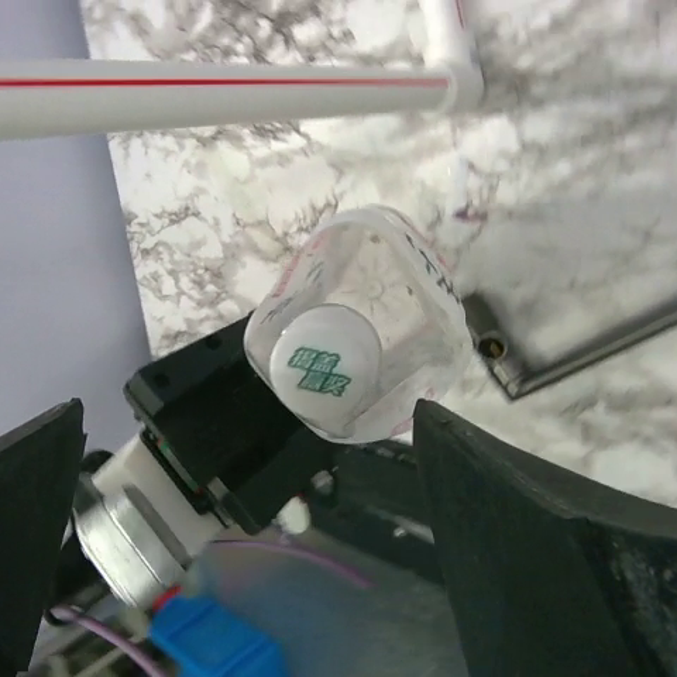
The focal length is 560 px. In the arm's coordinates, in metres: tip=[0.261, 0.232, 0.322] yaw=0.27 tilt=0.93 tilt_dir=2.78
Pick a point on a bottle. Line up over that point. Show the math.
Bottle: at (357, 334)
Where the gripper would land: (295, 393)
Offset right in the picture ≈ 0.011 m
Offset up in the picture ≈ 0.017 m
Picture right, in the arm's axes = (cos(yaw), sin(yaw)) = (cos(0.27), sin(0.27)) = (0.964, 0.267)
Picture up, in the arm's axes = (-sin(yaw), cos(yaw)) = (-0.267, 0.964)
Move = offset right × picture right + offset up × picture up = 0.011 × (0.964, 0.267) + 0.017 × (-0.267, 0.964) = (0.006, 0.019) m
New position = tip + move = (0.261, 0.232) + (0.006, 0.019) = (0.267, 0.251) m
Length of the move = √(0.006² + 0.019²) = 0.01992 m
Lined up to begin with (within 0.02 m)? 0.01992 < 0.02, so yes
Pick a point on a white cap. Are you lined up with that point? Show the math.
White cap: at (326, 356)
Where the gripper would land: (295, 393)
Offset right in the picture ≈ 0.006 m
Offset up in the picture ≈ 0.012 m
Picture right, in the arm's axes = (cos(yaw), sin(yaw)) = (cos(0.27), sin(0.27)) = (0.964, 0.267)
Picture up, in the arm's axes = (-sin(yaw), cos(yaw)) = (-0.267, 0.964)
Move = offset right × picture right + offset up × picture up = 0.006 × (0.964, 0.267) + 0.012 × (-0.267, 0.964) = (0.003, 0.013) m
New position = tip + move = (0.261, 0.232) + (0.003, 0.013) = (0.264, 0.245) m
Length of the move = √(0.003² + 0.013²) = 0.013 m
Lined up (within 0.02 m)? 0.013 < 0.02, so yes
